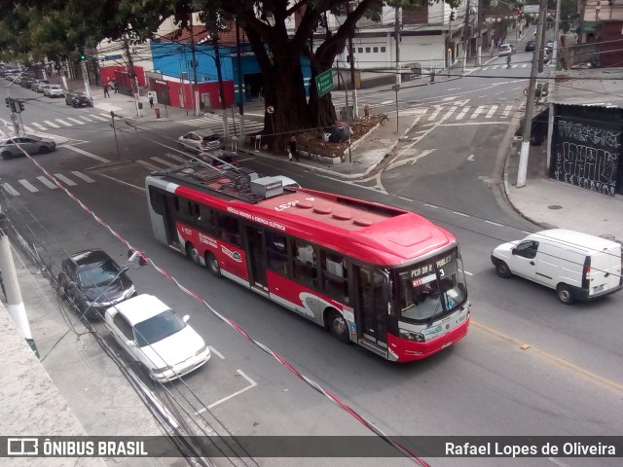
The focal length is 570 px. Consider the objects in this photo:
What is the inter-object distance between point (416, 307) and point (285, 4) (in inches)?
1025

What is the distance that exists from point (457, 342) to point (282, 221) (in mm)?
5289

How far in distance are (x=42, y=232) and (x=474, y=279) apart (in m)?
17.0

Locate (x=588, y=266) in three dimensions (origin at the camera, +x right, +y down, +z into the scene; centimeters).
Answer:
(719, 85, 1488)

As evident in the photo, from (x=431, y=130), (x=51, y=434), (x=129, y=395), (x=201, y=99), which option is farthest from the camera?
(x=201, y=99)

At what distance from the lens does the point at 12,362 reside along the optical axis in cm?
458

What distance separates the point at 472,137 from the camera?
37000mm

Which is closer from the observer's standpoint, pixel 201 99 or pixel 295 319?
pixel 295 319

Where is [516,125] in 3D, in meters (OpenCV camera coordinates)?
(14.14, -7.49, 39.50)

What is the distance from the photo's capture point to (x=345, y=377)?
1277 centimetres

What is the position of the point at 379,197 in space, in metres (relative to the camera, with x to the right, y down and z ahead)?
(3.09, -1.67, 26.19)

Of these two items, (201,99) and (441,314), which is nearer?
(441,314)

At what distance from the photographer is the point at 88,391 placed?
7.26 meters

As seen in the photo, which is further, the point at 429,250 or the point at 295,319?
the point at 295,319

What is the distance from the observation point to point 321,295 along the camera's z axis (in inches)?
553

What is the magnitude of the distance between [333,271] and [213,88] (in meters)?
45.9

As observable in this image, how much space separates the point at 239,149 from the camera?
122 ft

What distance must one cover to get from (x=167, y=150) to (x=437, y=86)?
34.2 m

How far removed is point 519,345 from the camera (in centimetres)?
1358

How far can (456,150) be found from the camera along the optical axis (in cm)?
3400

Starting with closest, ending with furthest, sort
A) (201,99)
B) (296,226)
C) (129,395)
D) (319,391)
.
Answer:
(129,395) < (319,391) < (296,226) < (201,99)

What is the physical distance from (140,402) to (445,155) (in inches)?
1116

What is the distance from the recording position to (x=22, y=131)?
48031mm
